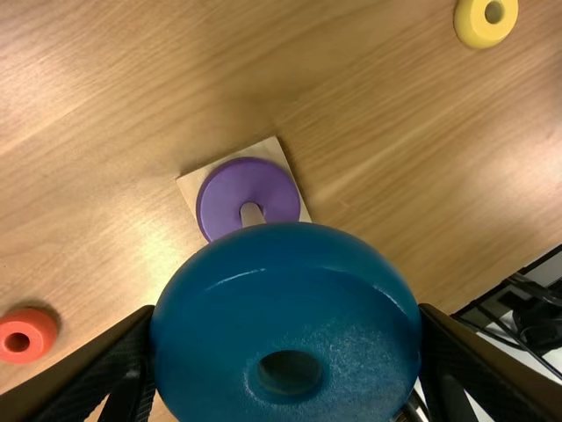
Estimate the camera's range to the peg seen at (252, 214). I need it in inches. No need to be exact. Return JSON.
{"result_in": 9}
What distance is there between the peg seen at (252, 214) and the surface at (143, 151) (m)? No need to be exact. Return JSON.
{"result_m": 0.11}
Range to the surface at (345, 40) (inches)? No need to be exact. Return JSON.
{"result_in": 11}
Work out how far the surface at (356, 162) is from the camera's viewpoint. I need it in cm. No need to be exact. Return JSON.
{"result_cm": 30}
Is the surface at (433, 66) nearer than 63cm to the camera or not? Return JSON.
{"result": true}
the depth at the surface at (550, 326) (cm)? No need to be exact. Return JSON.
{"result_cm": 37}
